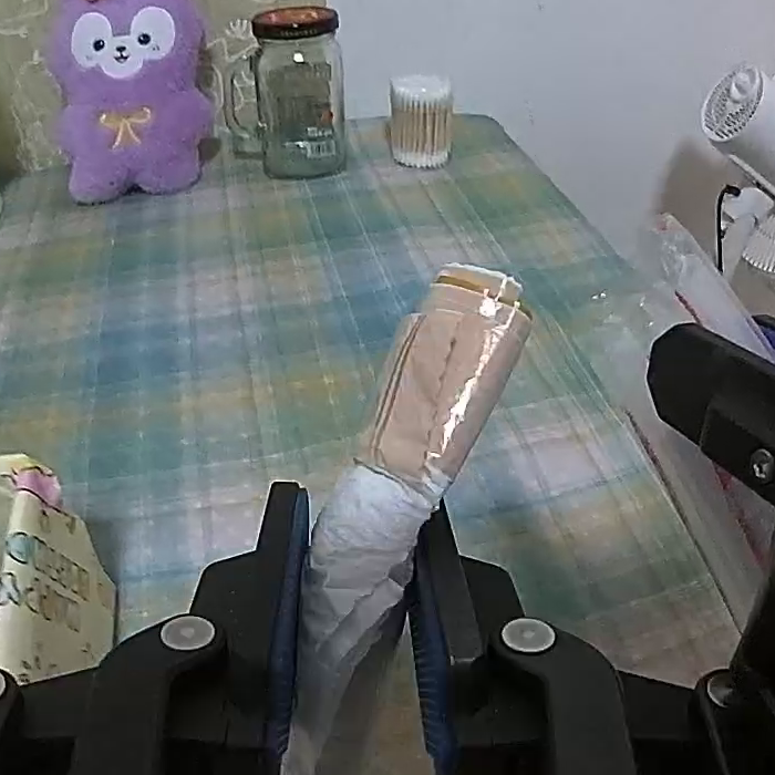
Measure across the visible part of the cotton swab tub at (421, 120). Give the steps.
True size ≈ 8.4 cm
Opposite edges: (419, 168), (422, 75)
Apparent size = sqrt((422 - 419)^2 + (168 - 75)^2) = 93 px
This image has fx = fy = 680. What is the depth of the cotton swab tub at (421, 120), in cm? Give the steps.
Depth = focal length * true size / apparent size = 680 * 8.4 / 93 = 61.4 cm
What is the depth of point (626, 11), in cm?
66.0
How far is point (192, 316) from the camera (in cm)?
44.2
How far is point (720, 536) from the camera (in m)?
0.123
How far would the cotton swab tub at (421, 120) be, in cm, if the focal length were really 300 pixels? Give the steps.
Depth = focal length * true size / apparent size = 300 * 8.4 / 93 = 27.1 cm
